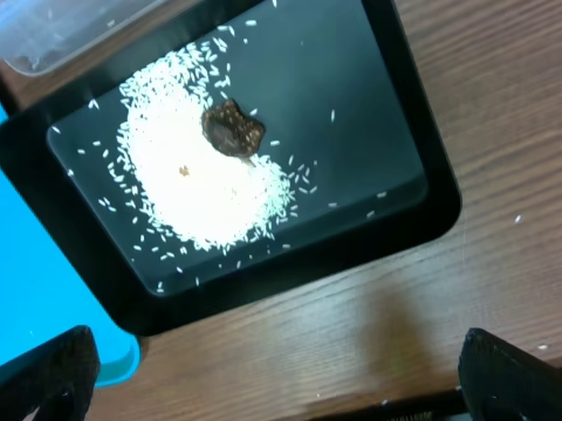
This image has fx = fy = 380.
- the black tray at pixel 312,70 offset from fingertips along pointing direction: 19 cm
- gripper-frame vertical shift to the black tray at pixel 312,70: up: 5 cm
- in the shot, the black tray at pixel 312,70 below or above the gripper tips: above
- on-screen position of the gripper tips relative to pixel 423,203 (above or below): below
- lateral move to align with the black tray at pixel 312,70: right: 2 cm
